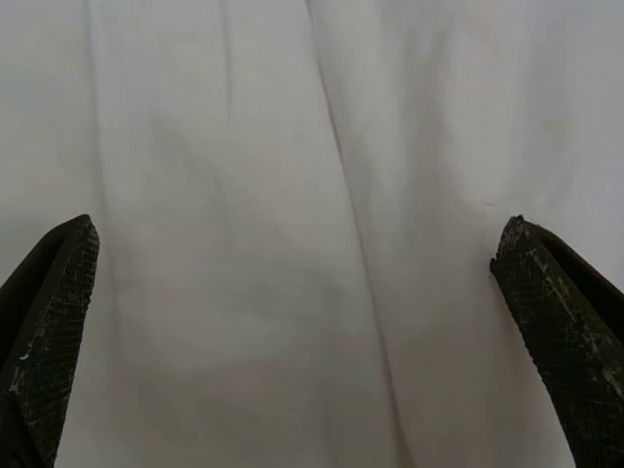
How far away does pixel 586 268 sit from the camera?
110 millimetres

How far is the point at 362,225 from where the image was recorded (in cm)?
15.3

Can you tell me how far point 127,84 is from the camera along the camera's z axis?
157 mm

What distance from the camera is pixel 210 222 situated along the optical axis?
150mm

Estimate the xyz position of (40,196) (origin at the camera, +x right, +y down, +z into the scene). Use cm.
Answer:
(-7.6, -1.1, 15.1)

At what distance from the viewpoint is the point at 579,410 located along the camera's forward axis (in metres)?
0.098

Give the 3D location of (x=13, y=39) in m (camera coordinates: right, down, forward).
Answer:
(-0.089, -0.058, 0.161)

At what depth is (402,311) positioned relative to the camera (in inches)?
5.93

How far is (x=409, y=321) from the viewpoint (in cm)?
15.0

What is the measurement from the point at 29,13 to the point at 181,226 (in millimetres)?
82

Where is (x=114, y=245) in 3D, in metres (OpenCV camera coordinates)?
(-0.054, 0.003, 0.149)

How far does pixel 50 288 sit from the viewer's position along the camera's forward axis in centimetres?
9.4

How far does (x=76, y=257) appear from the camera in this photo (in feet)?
0.364

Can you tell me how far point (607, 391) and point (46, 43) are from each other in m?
0.166
